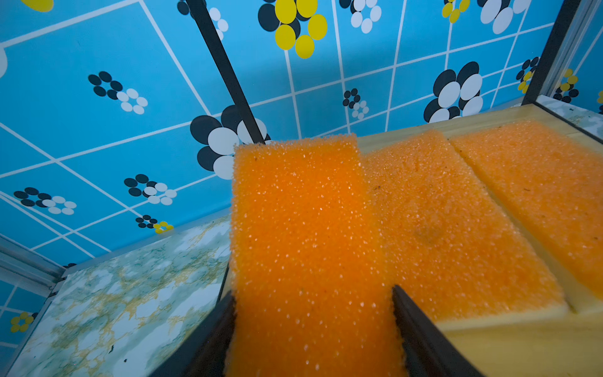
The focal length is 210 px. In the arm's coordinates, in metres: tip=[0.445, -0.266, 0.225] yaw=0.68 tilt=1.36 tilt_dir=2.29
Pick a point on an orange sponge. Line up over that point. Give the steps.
Orange sponge: at (303, 212)
Going straight down, the gripper lands at: (313, 297)
Offset right in the picture ≈ 0.000 m
Offset up in the picture ≈ 0.024 m
Picture right, in the arm's axes = (cos(yaw), sin(yaw)) = (cos(0.68), sin(0.68)) = (0.778, 0.629)
Picture up, in the arm's axes = (-sin(yaw), cos(yaw)) = (-0.629, 0.778)
Move = offset right · picture right + offset up · picture up = 0.000 · (0.778, 0.629) + 0.024 · (-0.629, 0.778) = (-0.015, 0.019) m
Target = tip + move = (0.445, -0.266) + (-0.015, 0.019) = (0.430, -0.247) m
Length of the move = √((-0.015)² + 0.019²) = 0.024 m
Lined up to begin with (within 0.02 m)? 0.024 ≥ 0.02, so no
